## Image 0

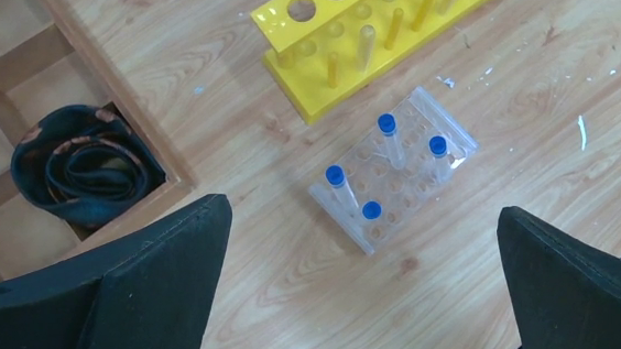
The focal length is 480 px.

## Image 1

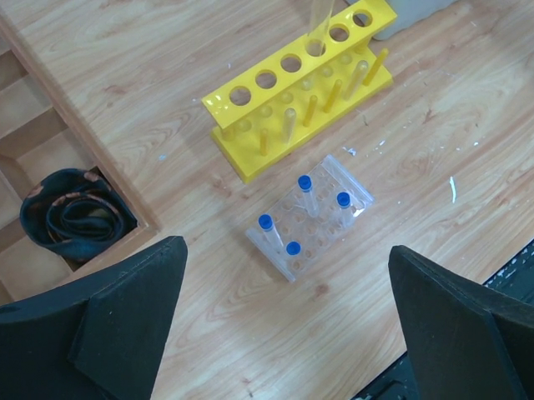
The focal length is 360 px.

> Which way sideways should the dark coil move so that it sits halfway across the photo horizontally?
Right
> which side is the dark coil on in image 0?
Left
